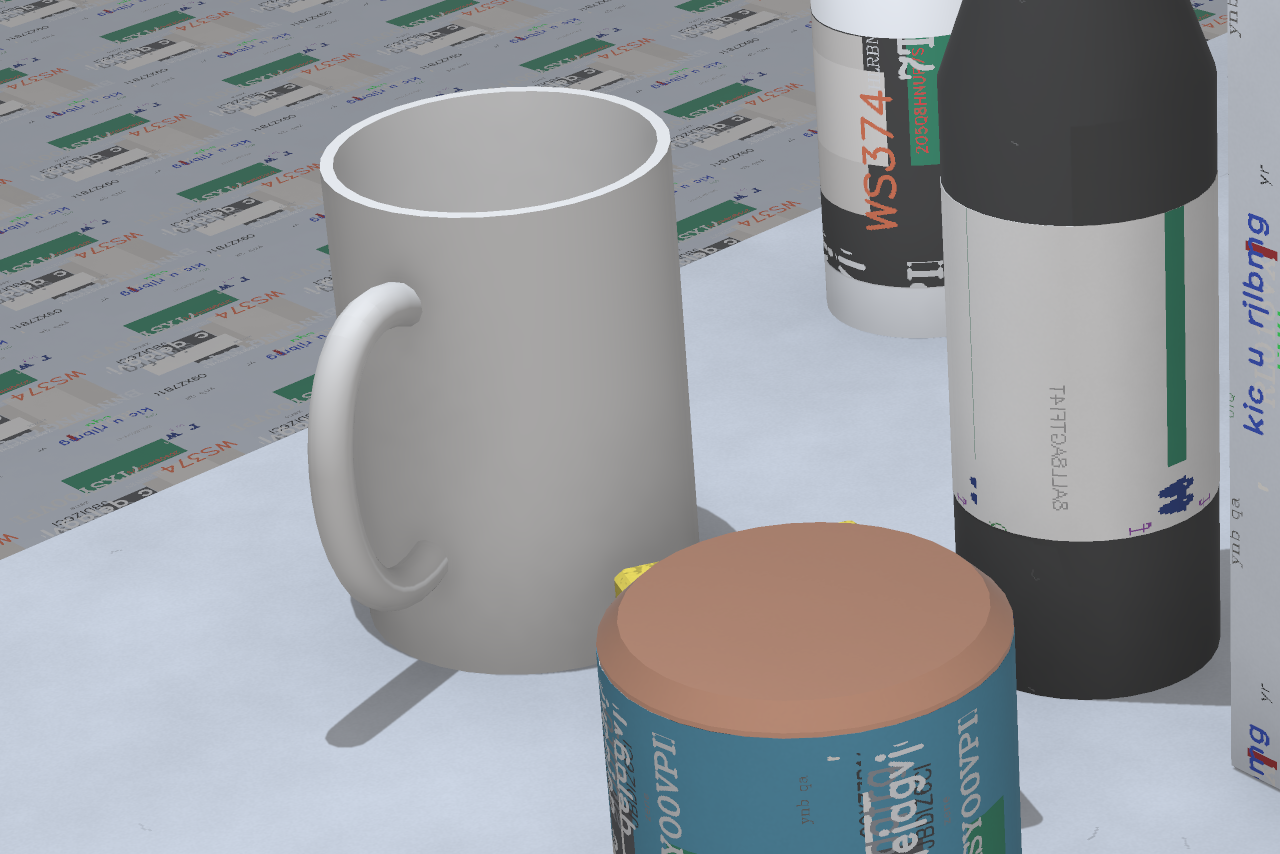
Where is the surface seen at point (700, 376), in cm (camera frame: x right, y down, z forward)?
(1.6, -1.4, 103.6)

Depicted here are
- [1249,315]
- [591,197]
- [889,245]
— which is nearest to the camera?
[1249,315]

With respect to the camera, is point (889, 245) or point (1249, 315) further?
point (889, 245)

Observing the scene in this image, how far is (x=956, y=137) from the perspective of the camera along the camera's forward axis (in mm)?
826

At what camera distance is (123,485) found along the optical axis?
266.4 centimetres

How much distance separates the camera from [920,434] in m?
0.99

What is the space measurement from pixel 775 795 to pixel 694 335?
1.352 feet

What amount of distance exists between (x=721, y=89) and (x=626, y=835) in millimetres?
2616

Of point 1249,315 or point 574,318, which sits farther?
point 574,318

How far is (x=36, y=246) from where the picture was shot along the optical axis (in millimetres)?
3067

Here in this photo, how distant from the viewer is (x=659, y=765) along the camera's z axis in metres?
0.67

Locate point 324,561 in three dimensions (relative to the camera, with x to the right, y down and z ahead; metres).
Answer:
(-0.078, 0.033, 0.953)

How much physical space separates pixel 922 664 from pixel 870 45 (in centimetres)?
38.0

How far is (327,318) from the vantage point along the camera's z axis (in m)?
2.90

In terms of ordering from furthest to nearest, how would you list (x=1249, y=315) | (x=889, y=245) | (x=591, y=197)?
(x=889, y=245) > (x=591, y=197) > (x=1249, y=315)

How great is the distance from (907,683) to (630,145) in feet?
0.90

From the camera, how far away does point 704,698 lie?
0.66 meters

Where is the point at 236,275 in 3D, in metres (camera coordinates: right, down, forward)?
(-0.311, -0.117, 2.985)

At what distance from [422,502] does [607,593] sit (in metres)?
0.05

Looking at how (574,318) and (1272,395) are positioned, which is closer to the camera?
(1272,395)

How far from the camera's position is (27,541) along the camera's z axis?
8.518 feet

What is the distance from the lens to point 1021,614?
2.830ft

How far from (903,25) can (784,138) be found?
7.082 ft
